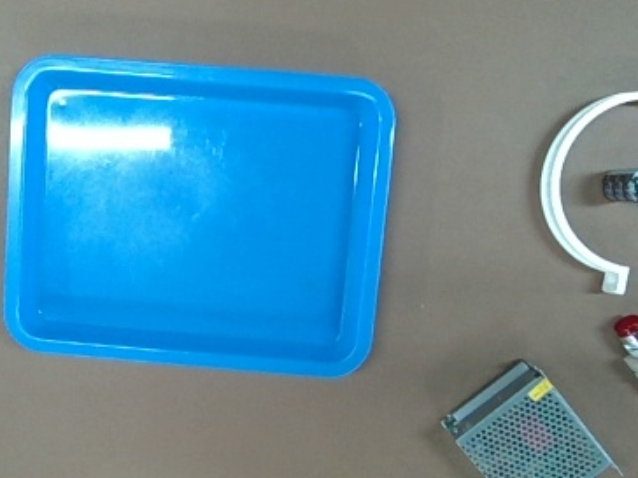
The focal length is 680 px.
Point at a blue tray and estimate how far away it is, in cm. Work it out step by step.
Position in the image: (197, 207)
Endpoints: (8, 201), (382, 230)
Size in pixels = √((382 - 8)² + (230 - 201)²) = 375 px
Real size ≈ 33.4 cm
Distance from the camera = focal length · real size / size in pixels = 680 · 33.4 / 375 = 60.6 cm
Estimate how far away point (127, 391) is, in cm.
65.1
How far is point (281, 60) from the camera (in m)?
0.609
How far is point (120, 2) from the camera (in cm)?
60.5
